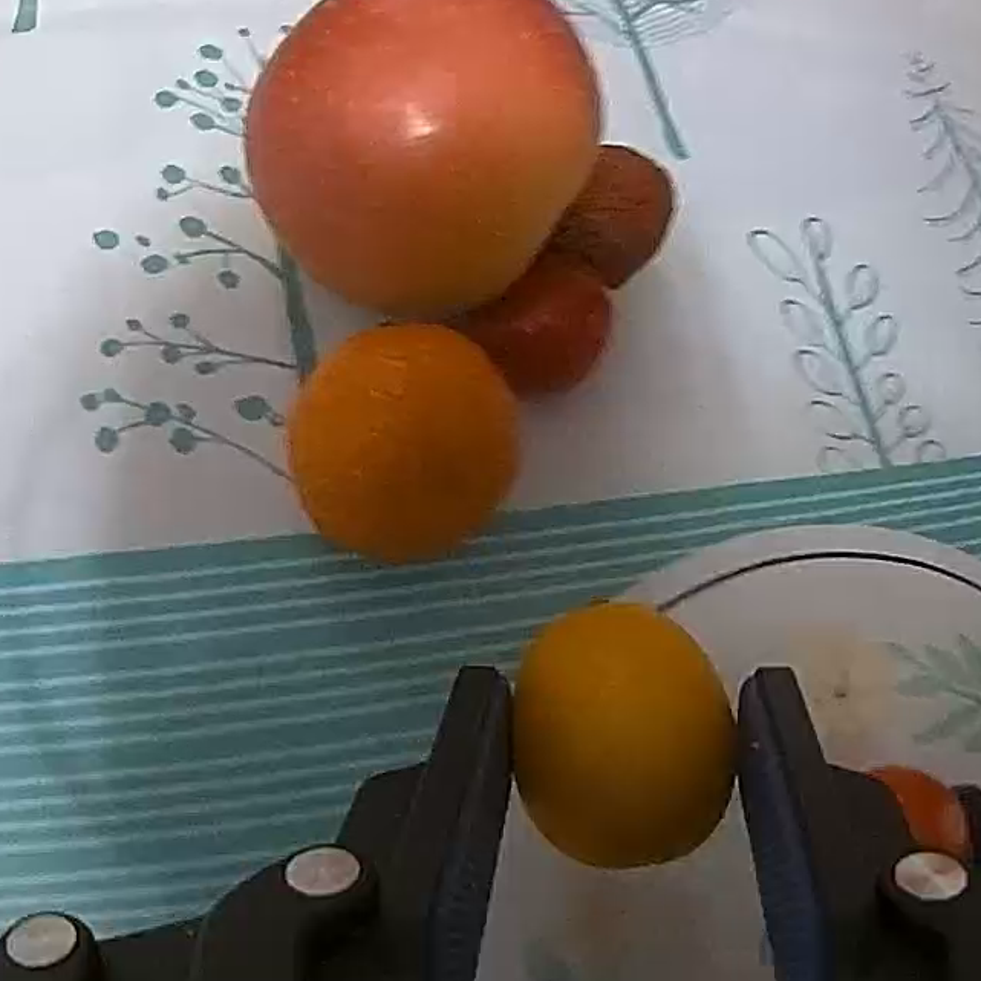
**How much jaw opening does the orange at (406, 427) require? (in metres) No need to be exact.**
0.04 metres

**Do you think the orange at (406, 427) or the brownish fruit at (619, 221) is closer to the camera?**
the orange

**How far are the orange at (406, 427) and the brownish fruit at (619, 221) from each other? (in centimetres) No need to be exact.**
7 centimetres

